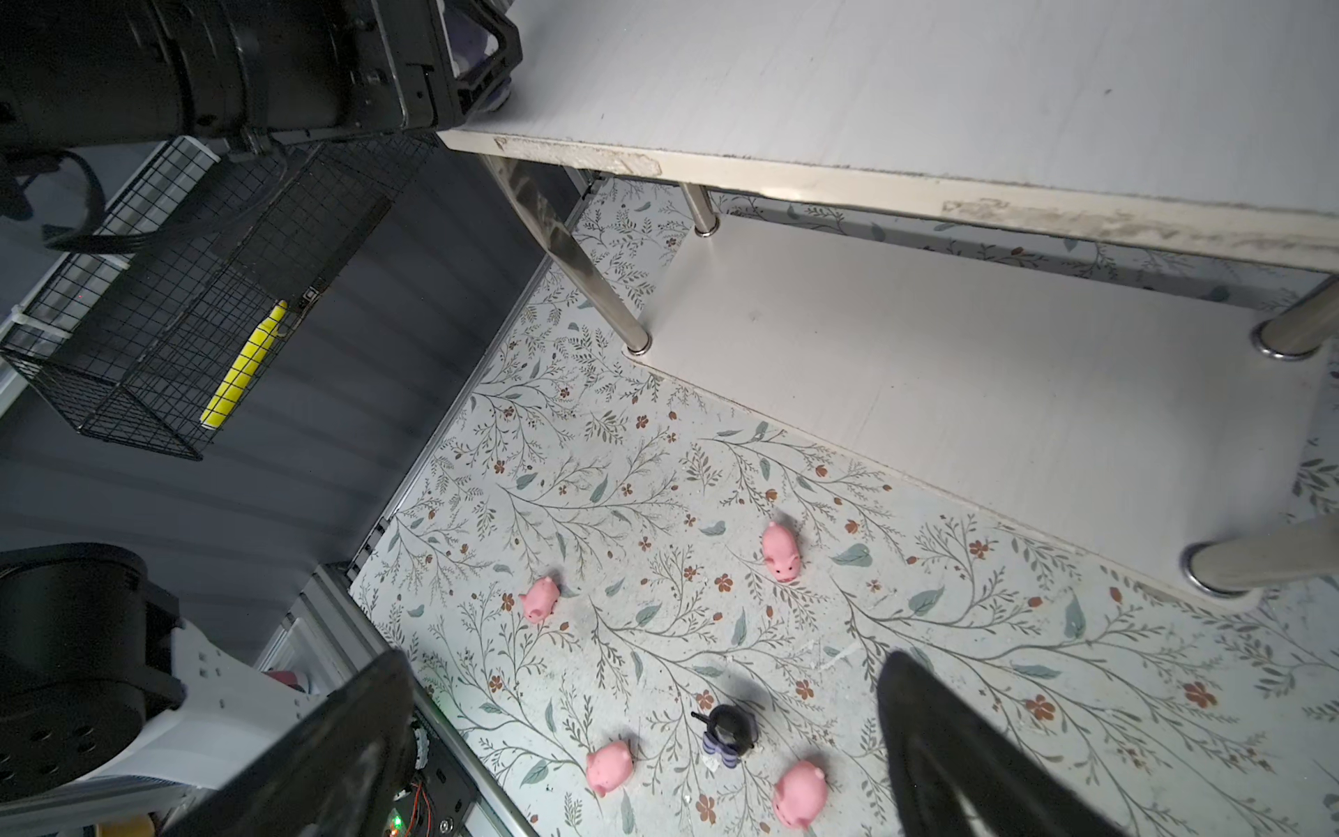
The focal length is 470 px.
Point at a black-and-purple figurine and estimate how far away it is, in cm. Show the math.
Position in the image: (732, 730)
Edges: (703, 743), (755, 726)
Span in pixels = √((755 − 703)² + (743 − 726)²) = 55 px
Real span ≈ 4.4 cm
Depth = focal length × real span ÷ span in pixels = 470 × 4.4 ÷ 55 = 37.6 cm
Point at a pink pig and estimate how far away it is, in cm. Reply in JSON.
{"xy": [778, 542], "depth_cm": 42.8}
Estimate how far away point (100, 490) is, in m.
0.49
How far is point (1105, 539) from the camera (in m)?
0.31
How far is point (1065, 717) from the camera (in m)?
0.33
